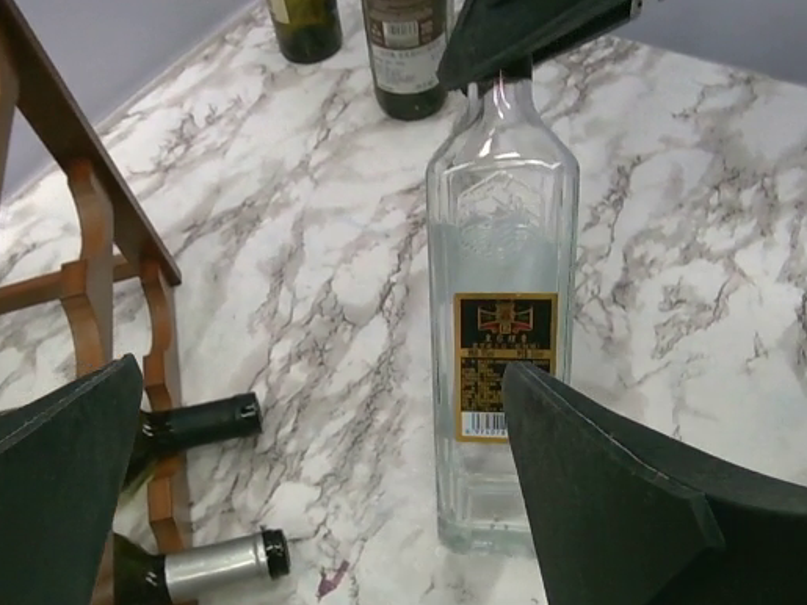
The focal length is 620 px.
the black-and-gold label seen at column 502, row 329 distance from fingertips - 14.3cm
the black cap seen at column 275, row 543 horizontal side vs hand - Left
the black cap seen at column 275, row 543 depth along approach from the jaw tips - 3.9cm
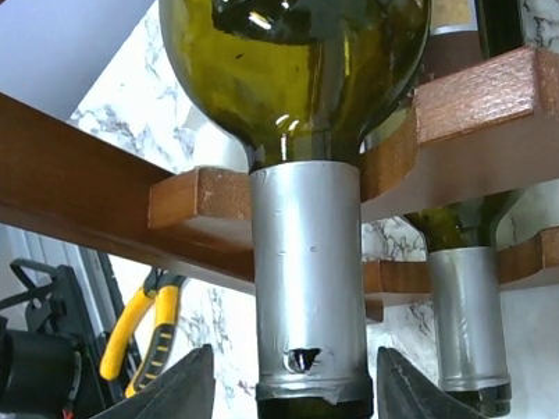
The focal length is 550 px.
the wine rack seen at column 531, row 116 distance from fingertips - 8.4cm
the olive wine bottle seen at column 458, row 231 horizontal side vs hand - Right
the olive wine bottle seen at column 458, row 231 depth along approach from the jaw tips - 7.6cm
